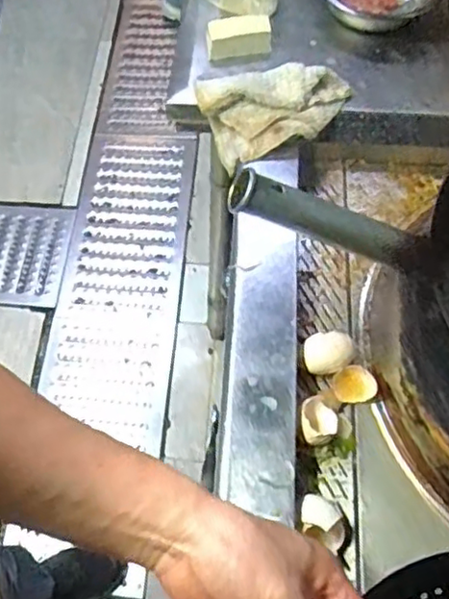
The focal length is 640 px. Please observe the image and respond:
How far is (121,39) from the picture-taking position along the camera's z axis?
196.4 centimetres

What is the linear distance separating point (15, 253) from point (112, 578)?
2.576 feet

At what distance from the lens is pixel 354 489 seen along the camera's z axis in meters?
0.632

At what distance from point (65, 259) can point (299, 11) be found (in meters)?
0.905

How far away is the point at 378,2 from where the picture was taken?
2.817 ft

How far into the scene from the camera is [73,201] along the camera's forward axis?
1.657 meters

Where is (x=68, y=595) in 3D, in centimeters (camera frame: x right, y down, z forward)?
(-29.4, 55.4, 120.9)

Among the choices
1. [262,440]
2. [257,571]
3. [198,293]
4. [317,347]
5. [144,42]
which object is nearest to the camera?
[257,571]

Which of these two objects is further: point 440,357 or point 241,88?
point 241,88

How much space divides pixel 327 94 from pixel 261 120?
8.7cm

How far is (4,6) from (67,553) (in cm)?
169.6

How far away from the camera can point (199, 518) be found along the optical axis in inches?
14.27

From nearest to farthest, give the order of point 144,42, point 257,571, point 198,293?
point 257,571
point 198,293
point 144,42

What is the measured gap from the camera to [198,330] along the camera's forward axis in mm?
1479

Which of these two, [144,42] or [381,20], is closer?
[381,20]

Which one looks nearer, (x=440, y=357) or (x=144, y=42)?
(x=440, y=357)

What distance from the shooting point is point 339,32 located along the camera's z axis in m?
0.856

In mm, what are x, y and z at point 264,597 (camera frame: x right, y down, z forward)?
(19, 151, 340)

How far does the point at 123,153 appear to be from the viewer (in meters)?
1.732

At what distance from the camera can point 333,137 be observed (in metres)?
0.795

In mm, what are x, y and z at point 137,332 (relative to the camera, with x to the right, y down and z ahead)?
(-206, 75, 1489)

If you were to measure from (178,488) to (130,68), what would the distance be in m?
1.741

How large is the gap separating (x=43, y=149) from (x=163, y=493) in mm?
1480
